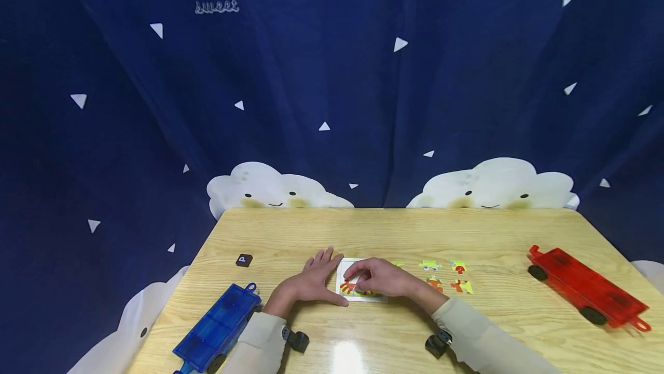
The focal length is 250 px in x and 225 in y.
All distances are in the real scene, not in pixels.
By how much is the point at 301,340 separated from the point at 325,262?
178 millimetres

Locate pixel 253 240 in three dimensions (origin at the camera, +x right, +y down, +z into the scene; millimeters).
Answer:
(-205, 163, 674)

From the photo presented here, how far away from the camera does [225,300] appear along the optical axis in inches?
19.53

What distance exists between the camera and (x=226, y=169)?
650 mm

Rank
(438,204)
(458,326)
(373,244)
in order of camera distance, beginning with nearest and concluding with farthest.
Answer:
(458,326) → (373,244) → (438,204)

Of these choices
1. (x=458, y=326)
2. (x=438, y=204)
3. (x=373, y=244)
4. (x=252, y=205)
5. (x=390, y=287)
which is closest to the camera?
(x=458, y=326)

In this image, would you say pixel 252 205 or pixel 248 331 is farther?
pixel 252 205

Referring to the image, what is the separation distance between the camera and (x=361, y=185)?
0.646m

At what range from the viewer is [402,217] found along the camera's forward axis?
687 mm

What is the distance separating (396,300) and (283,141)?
1.455 ft

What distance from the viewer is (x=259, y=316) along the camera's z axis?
419 millimetres

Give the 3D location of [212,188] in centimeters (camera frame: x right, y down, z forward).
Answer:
(-33.1, 0.4, 70.5)

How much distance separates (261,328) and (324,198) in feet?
1.273

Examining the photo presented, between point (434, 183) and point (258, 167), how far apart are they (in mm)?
456

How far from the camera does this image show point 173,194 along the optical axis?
580mm

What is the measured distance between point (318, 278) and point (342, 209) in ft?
0.901

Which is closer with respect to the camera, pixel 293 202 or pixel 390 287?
pixel 390 287

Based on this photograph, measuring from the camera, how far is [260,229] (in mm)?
708

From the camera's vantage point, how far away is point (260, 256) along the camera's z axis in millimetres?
624

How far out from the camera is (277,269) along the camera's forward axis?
0.586m

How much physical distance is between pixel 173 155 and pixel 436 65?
1.940 feet

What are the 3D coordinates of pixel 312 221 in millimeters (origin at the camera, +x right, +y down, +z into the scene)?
(-46, 110, 708)

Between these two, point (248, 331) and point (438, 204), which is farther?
point (438, 204)
